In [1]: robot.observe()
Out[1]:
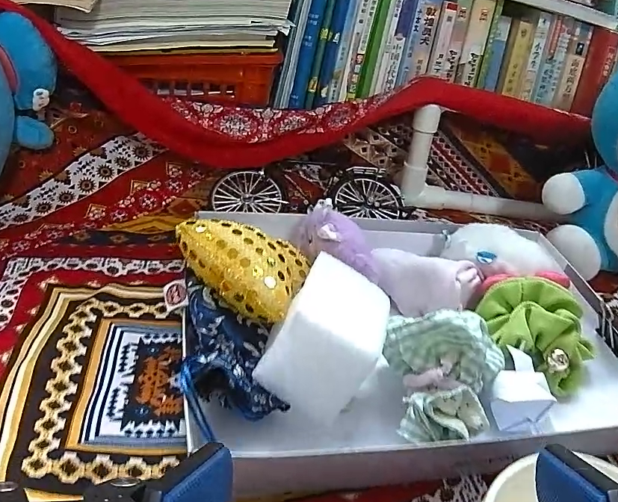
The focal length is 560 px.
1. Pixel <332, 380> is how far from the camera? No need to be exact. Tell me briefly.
About 27 centimeters from the camera.
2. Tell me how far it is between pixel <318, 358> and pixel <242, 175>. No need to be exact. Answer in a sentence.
It comes to 28 centimeters.
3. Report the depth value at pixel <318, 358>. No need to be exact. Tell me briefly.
26 centimeters or so.
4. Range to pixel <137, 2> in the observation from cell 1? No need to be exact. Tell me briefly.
Somewhere near 43 centimeters.
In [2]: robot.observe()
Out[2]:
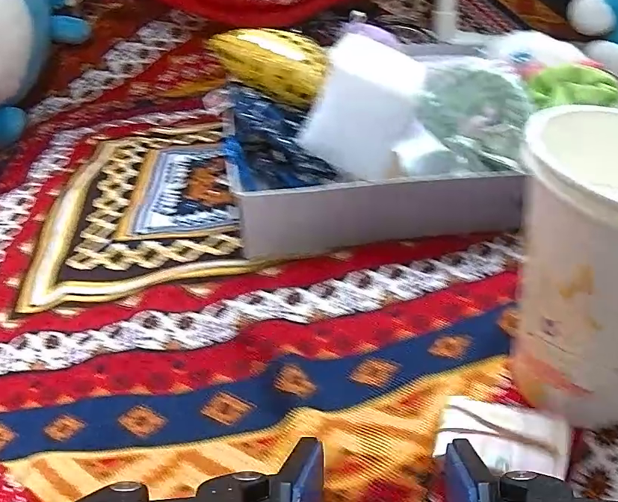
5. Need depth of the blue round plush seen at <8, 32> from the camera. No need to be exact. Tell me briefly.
Looks like 37 centimeters.
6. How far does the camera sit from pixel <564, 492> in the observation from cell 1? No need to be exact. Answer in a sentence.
The depth is 10 centimeters.
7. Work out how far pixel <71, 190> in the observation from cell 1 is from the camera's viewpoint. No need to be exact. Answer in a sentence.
The camera is 47 centimeters from pixel <71, 190> in the observation from cell 1.
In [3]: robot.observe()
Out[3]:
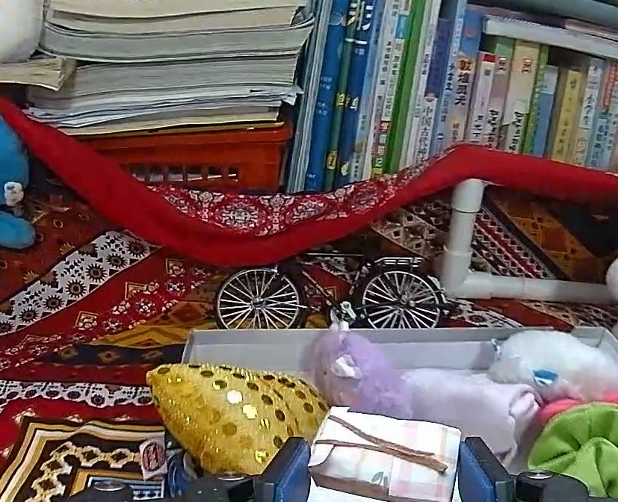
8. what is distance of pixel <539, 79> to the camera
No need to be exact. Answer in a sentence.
It's roughly 46 centimeters from the lens.
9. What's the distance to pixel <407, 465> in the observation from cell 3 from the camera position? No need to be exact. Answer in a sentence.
Pixel <407, 465> in the observation from cell 3 sits about 14 centimeters away.
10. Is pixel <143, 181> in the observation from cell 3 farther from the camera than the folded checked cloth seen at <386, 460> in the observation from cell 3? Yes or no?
Yes.
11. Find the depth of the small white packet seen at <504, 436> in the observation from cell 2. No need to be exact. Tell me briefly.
17 centimeters, roughly.
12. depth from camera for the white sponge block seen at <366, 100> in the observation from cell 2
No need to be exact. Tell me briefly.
Around 26 centimeters.
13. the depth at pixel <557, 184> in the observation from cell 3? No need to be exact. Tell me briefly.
About 43 centimeters from the camera.
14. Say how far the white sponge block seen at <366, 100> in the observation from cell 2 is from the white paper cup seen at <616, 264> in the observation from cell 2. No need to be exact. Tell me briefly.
Straight line: 16 centimeters.
